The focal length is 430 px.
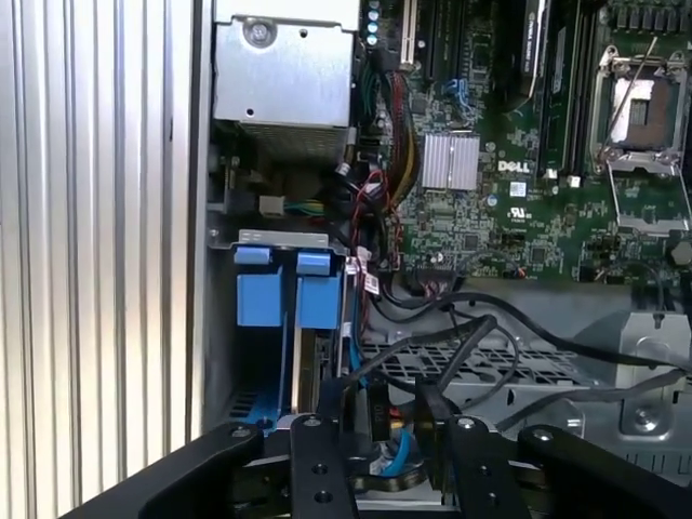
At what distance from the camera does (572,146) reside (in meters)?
0.331

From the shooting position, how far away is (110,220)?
1.176ft

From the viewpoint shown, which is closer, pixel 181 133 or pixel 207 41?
pixel 207 41

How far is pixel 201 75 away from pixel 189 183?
0.192m

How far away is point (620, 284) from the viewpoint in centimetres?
36.0

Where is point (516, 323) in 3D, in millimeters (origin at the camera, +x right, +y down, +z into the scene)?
(149, 51, 372)

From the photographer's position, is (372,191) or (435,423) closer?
(435,423)

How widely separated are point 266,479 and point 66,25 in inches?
15.68

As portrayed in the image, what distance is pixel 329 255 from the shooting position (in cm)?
21.5

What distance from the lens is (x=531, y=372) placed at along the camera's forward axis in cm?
30.9

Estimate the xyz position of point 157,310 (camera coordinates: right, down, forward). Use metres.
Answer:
(-0.162, 0.039, 0.367)

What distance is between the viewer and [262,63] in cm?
19.4

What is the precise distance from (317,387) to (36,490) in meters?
0.326

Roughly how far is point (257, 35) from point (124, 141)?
21.7cm

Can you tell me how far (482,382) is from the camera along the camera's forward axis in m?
0.286

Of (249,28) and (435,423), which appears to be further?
(249,28)

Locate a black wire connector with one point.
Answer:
[376, 412]

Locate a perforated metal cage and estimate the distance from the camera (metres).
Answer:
(476,368), 0.311 metres

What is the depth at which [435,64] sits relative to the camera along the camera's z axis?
0.335 meters
